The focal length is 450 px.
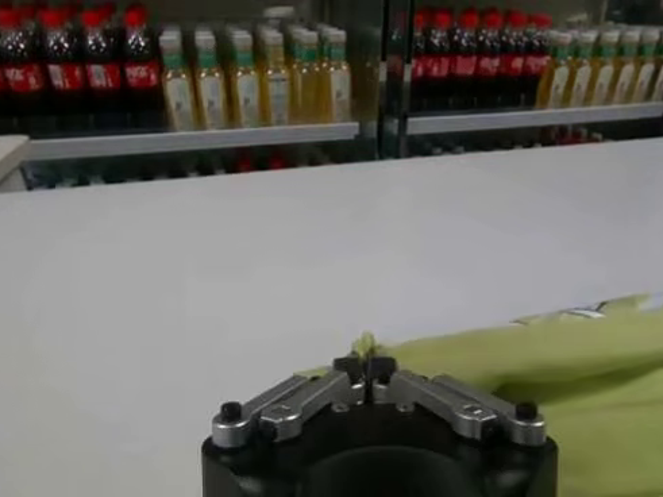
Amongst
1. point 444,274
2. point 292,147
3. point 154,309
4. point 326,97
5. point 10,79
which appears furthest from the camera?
point 292,147

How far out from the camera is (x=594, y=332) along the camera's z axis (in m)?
0.261

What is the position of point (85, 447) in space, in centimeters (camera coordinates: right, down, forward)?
(-11.7, 9.5, 21.0)

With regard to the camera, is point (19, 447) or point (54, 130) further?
point (54, 130)

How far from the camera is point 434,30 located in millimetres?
1059

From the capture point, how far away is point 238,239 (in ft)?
1.297

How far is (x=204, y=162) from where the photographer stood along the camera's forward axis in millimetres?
1166

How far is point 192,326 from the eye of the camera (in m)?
0.291

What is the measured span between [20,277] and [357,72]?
859 mm

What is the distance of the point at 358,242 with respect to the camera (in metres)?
0.396

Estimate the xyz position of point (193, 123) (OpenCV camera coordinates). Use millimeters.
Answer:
(-300, -272, 976)

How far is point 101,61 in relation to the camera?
0.881 metres

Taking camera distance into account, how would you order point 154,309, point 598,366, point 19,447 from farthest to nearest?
1. point 154,309
2. point 598,366
3. point 19,447

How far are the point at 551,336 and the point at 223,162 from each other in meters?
1.033

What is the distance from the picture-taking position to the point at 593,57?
1.199 m

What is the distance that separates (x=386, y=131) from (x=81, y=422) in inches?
35.27

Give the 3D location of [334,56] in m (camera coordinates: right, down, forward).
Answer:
(0.006, -0.436, 1.015)

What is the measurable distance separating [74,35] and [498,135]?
3.913ft

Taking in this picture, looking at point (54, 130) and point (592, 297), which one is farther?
point (54, 130)

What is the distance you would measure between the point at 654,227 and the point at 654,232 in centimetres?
1.2

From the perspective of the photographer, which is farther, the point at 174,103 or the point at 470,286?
the point at 174,103

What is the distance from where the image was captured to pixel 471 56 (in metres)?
1.095

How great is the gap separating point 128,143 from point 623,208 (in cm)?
89.3
